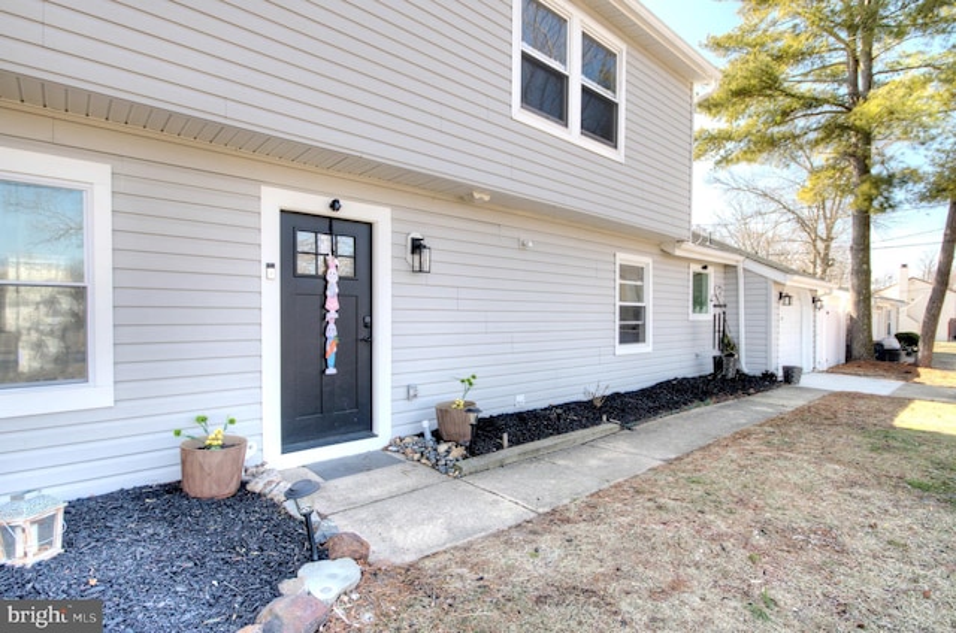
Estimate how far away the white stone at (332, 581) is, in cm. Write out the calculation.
Edges: (297, 576), (361, 576)
Physical span ≈ 32.7 cm
Span in the image = 361 - 297 = 64 px
Focal length ≈ 480 px
Depth = focal length · physical span / span in the image = 480 · 32.7 / 64 = 245.3 cm
